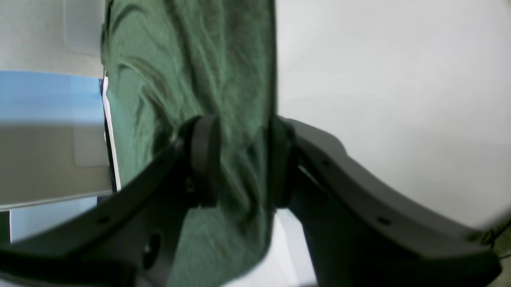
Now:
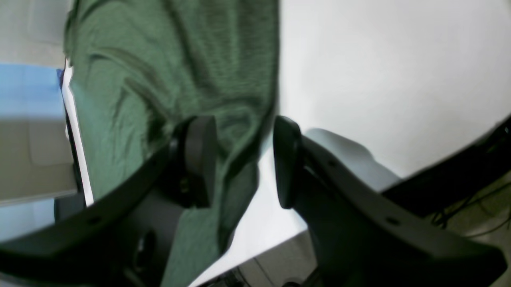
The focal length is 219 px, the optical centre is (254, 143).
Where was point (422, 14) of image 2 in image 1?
out of view
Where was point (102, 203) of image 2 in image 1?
on the gripper
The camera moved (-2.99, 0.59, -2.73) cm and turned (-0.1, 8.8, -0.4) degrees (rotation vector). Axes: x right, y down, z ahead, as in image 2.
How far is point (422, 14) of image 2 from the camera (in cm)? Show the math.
Same point in image 1: out of view, so can't triangulate
Depth by eye ≈ 9.1 cm
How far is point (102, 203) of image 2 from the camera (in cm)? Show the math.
Same point in image 1: it moves with the camera, so can't triangulate
Depth by eye ≈ 6.2 cm
